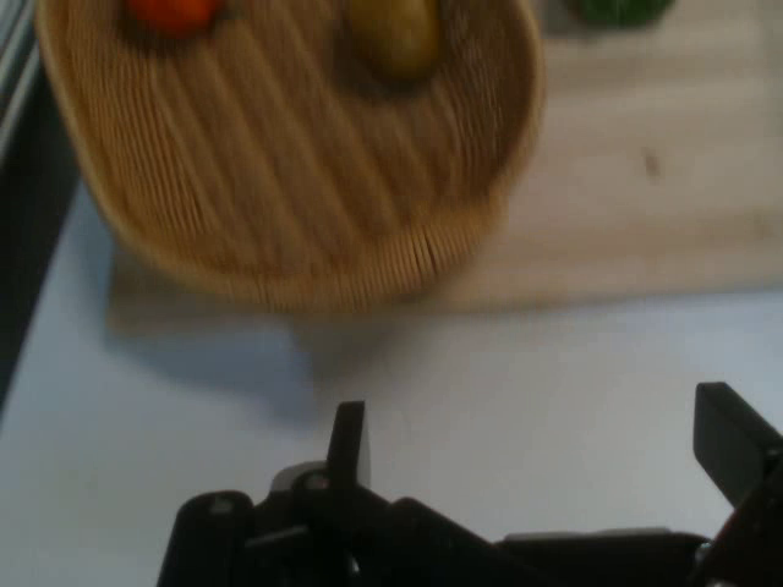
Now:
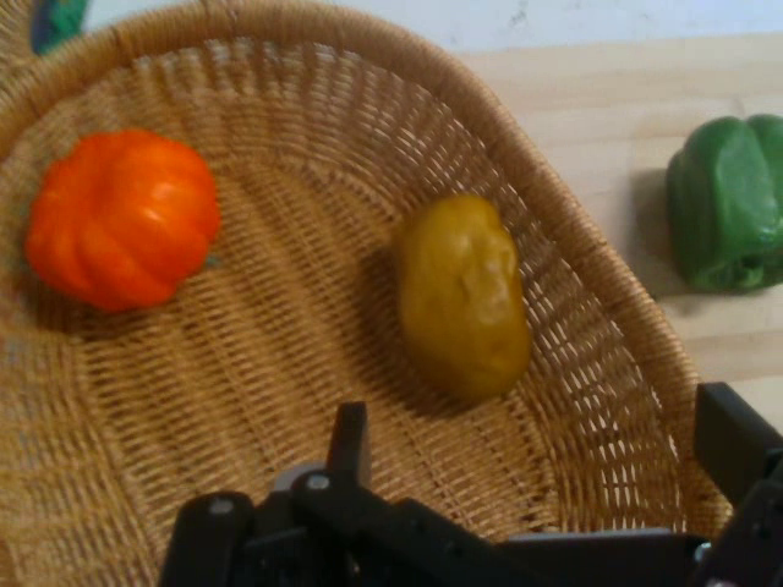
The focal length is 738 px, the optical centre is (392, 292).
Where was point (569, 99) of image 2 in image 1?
out of view
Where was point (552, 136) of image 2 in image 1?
out of view
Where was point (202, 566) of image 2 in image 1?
on the gripper
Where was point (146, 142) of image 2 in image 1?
out of view
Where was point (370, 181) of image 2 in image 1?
out of view
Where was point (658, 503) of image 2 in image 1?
[513, 123]
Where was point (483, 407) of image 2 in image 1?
[416, 98]
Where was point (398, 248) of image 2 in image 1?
out of view
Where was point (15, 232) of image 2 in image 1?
out of view
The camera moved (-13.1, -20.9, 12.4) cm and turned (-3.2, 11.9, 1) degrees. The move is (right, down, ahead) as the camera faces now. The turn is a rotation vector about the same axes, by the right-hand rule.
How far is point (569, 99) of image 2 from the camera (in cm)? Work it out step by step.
Match in image 1: out of view, so can't triangulate
Depth: about 43.2 cm
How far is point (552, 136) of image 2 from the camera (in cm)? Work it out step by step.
Match in image 1: out of view, so can't triangulate
Depth: about 42.0 cm
